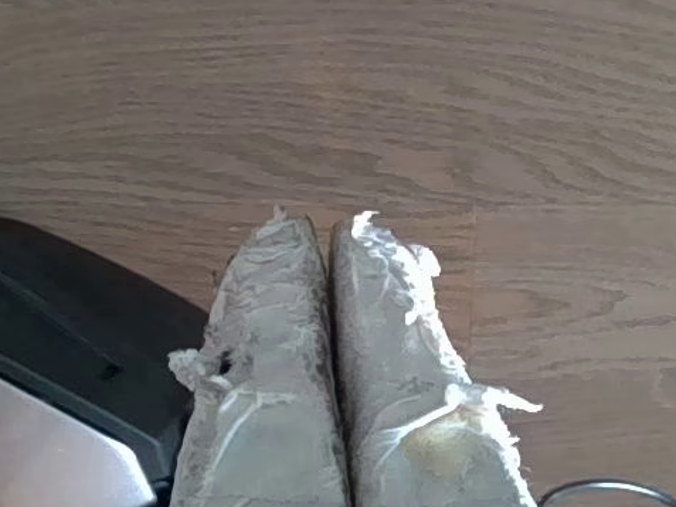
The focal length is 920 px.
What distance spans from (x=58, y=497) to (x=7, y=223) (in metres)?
0.248

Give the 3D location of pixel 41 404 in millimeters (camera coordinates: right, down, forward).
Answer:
(-119, 60, 354)

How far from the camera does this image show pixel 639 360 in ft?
2.021

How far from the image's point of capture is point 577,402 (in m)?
0.635

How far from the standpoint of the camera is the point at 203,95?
540 mm

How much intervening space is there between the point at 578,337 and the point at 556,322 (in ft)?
0.063

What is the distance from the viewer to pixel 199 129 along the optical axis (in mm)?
549

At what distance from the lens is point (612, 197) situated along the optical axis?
562 mm

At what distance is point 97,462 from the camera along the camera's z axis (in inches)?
14.80

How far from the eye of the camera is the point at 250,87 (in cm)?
53.6

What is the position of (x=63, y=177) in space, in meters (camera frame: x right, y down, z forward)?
(-0.175, -0.048, 0.567)

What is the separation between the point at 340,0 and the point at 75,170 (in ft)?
0.635

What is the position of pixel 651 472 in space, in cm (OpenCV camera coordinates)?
(21.9, 15.6, 66.3)

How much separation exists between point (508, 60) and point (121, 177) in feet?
0.787

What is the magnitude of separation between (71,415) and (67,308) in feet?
0.189

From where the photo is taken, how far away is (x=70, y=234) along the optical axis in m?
0.584

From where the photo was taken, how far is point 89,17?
52.0 centimetres
